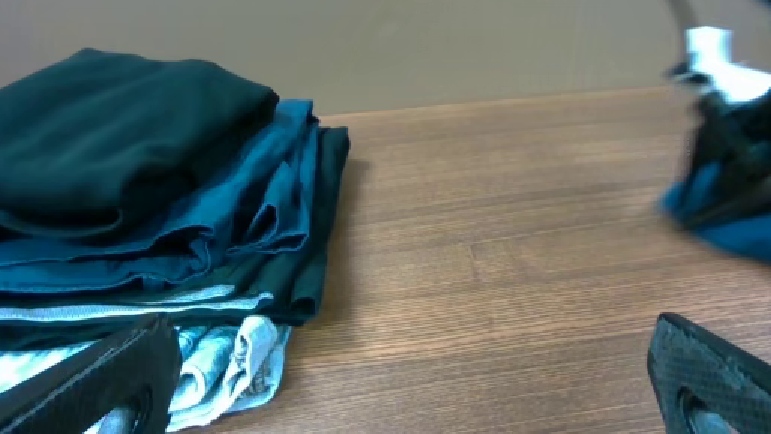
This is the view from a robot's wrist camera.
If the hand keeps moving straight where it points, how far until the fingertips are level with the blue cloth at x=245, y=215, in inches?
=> About 7.5 in
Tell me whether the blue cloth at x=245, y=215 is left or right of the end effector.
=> Left
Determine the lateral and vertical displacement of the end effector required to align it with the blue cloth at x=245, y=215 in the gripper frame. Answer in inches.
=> 4.3 in left, 3.6 in down
